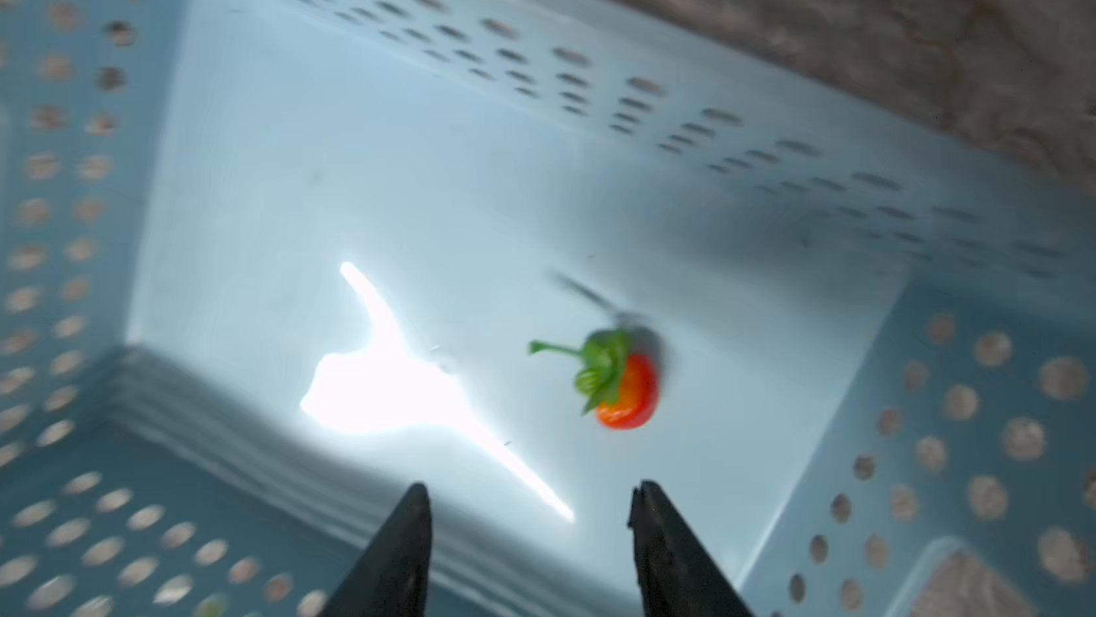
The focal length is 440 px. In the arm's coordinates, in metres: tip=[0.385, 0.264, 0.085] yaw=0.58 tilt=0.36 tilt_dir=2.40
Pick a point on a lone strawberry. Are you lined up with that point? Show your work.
Lone strawberry: at (622, 392)
Going straight down, the gripper lands at: (559, 383)
Gap right in the picture ≈ 0.022 m
Gap up in the picture ≈ 0.004 m
Picture right, in the arm's axes = (cos(yaw), sin(yaw)) = (cos(0.58), sin(0.58)) = (0.836, 0.548)
Picture up, in the arm's axes = (-sin(yaw), cos(yaw)) = (-0.548, 0.836)
Move = gap right · picture right + gap up · picture up = 0.022 · (0.836, 0.548) + 0.004 · (-0.548, 0.836) = (0.016, 0.015) m
Target = tip + move = (0.385, 0.264) + (0.016, 0.015) = (0.401, 0.279) m
Distance to move = √(0.016² + 0.015²) = 0.022 m
Lined up (within 0.02 m)? 0.022 ≥ 0.02, so no
